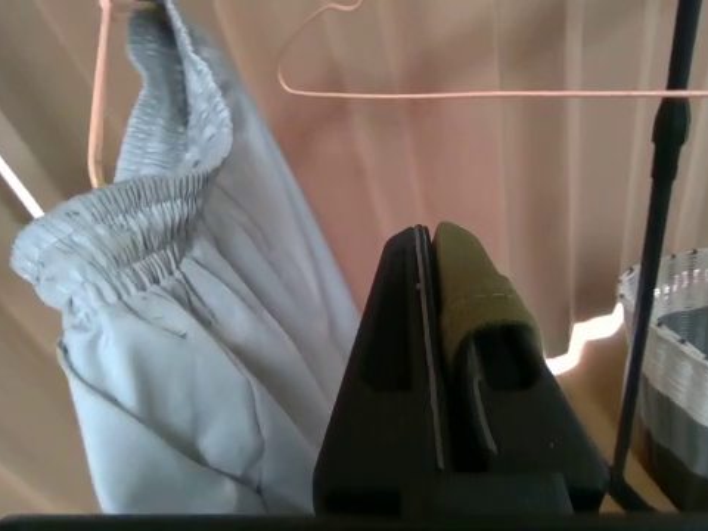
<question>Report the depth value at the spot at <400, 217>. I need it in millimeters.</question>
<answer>Depth: 722 mm.</answer>
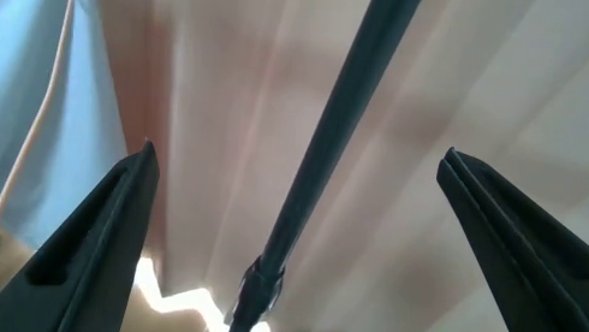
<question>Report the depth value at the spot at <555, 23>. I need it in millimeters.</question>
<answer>Depth: 364 mm.</answer>
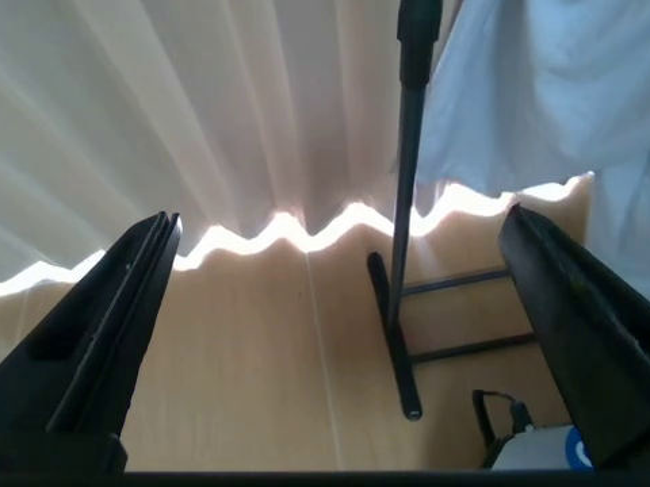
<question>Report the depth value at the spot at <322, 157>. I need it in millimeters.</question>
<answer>Depth: 887 mm.</answer>
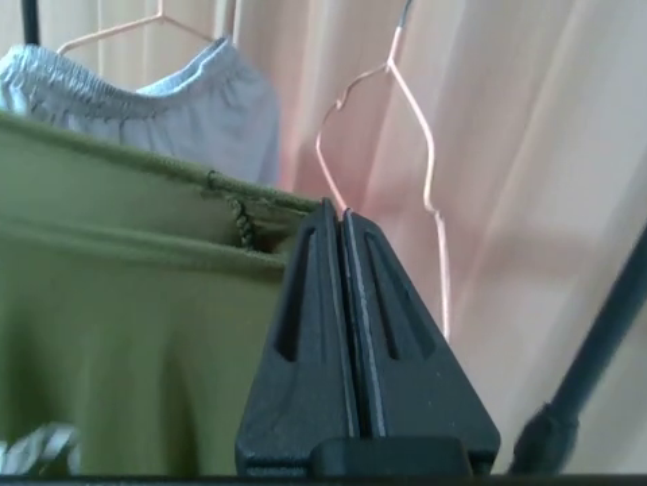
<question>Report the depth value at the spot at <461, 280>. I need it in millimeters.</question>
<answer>Depth: 590 mm.</answer>
